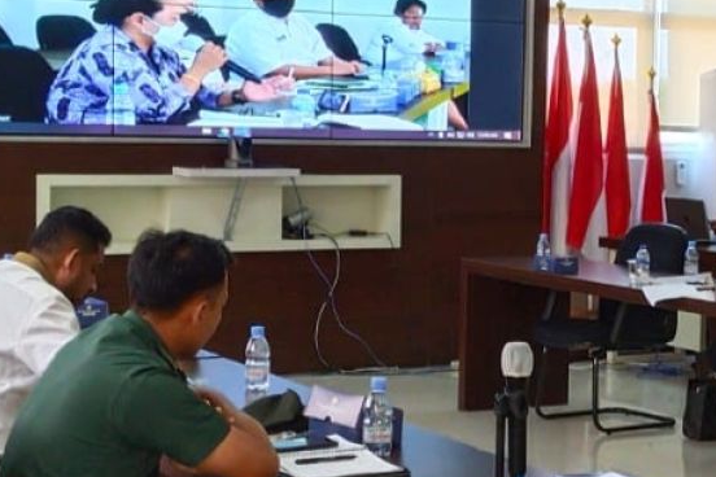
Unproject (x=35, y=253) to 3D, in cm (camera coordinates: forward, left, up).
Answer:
(370, 75, -3)

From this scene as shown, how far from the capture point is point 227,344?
8.15 m

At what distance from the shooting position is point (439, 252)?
29.0ft

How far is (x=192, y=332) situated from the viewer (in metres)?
2.95

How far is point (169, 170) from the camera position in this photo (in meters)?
8.03

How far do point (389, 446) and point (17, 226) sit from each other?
4.70 m

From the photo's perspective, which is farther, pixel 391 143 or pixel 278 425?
pixel 391 143

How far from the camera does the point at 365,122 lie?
8.48 metres

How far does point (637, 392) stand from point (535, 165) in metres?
1.56

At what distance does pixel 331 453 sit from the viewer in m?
3.20

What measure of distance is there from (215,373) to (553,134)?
5.39 meters

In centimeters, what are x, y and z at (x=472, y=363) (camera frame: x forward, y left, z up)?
(753, -53, -59)

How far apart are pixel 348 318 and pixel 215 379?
446 cm

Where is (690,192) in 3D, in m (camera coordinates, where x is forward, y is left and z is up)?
(10.10, -2.05, 0.28)

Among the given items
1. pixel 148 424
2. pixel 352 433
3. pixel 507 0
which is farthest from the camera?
pixel 507 0

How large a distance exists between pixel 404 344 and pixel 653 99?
219cm

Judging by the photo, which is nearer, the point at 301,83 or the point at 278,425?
the point at 278,425

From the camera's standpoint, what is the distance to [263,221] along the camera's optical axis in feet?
27.2

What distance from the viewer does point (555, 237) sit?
942cm

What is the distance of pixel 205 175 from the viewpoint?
791 centimetres

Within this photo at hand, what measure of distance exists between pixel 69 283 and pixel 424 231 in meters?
5.18

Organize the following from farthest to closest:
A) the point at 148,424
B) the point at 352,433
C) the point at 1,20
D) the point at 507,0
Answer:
the point at 507,0 → the point at 1,20 → the point at 352,433 → the point at 148,424
